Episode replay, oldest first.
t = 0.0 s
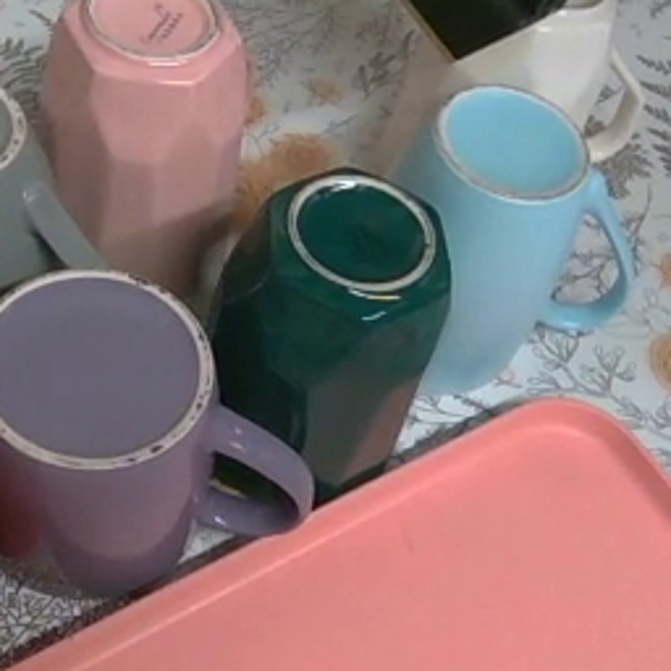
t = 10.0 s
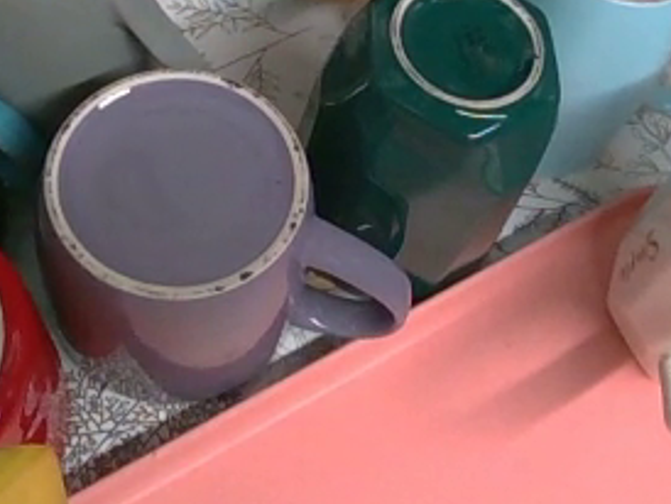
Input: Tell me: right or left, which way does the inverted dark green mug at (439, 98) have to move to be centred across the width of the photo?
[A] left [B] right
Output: [A] left
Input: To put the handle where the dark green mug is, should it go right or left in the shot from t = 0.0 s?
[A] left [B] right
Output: [A] left
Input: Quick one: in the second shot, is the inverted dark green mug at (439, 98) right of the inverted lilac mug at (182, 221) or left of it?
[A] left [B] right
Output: [B] right
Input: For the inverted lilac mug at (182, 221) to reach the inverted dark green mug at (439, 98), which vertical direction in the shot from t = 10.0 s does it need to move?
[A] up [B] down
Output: [A] up
